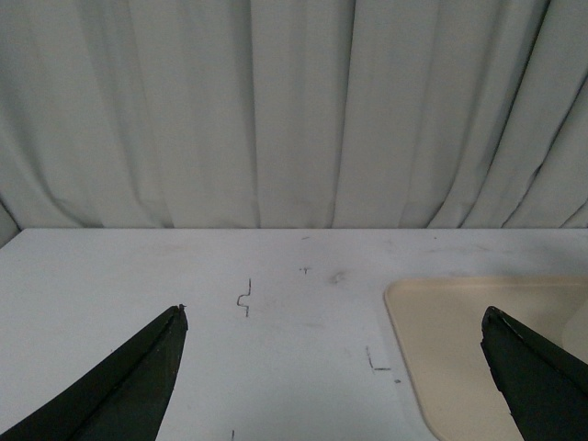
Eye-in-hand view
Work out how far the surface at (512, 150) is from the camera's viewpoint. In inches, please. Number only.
20.2
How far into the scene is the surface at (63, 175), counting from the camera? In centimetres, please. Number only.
55.1
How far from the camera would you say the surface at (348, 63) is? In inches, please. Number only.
17.9
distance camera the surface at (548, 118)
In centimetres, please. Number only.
48.8
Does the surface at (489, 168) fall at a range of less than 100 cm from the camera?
Yes
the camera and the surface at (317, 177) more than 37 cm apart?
Yes
